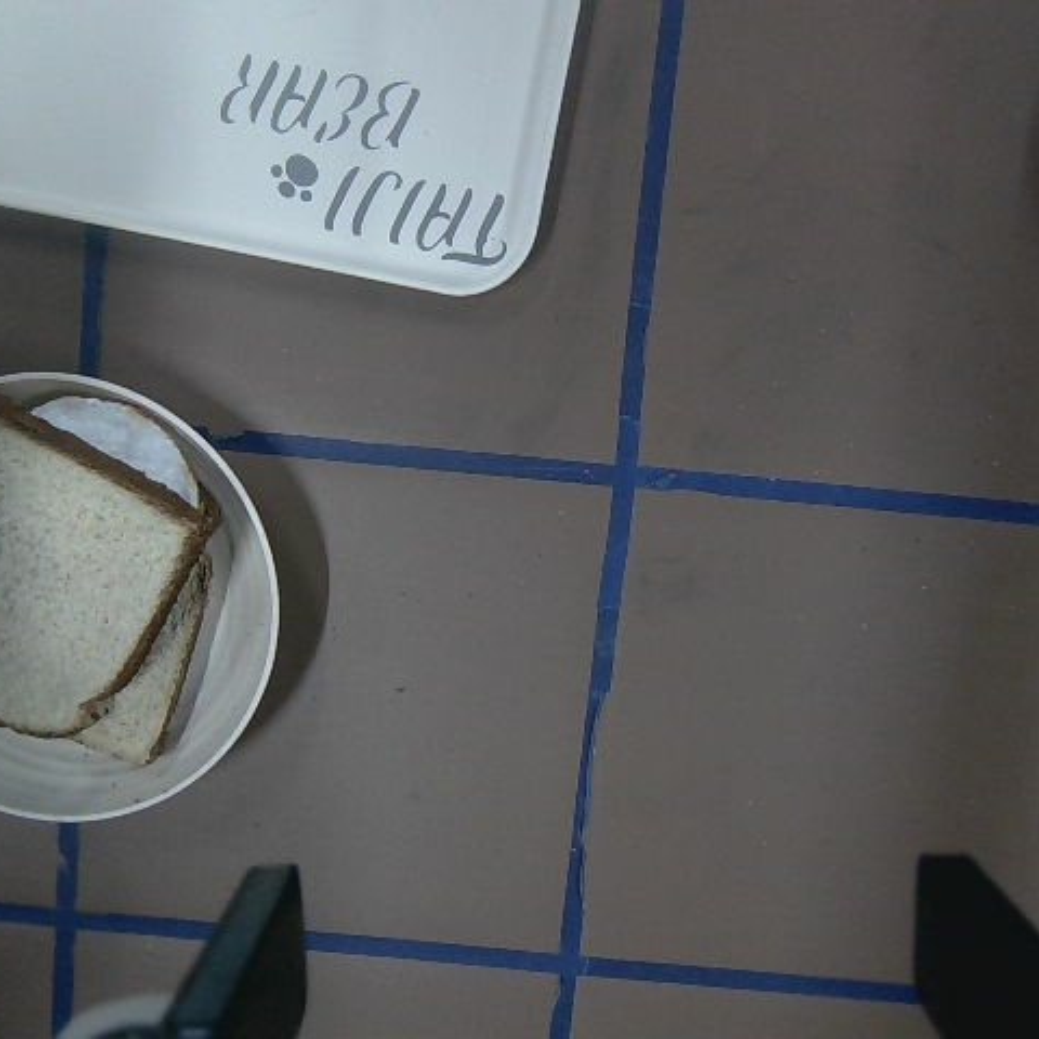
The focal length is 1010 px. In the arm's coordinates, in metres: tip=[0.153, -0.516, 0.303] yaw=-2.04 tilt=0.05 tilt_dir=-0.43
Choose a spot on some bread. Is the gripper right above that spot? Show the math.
Bread: pixel (55, 557)
Going straight down, the gripper lands at: (558, 603)
Gap right in the image ≈ -0.210 m
Gap up in the image ≈ 0.030 m
Image right, in the arm's axes = (cos(yaw), sin(yaw)) = (cos(-2.04), sin(-2.04)) = (-0.452, -0.892)
Image up, in the arm's axes = (-sin(yaw), cos(yaw)) = (0.892, -0.452)
Move = gap right · image right + gap up · image up = -0.210 · (-0.452, -0.892) + 0.030 · (0.892, -0.452) = (0.122, 0.174) m
New position = tip + move = (0.153, -0.516) + (0.122, 0.174) = (0.275, -0.342) m
Distance to move = √(0.122² + 0.174²) = 0.213 m
Lined up (within 0.02 m)? 0.213 ≥ 0.02, so no
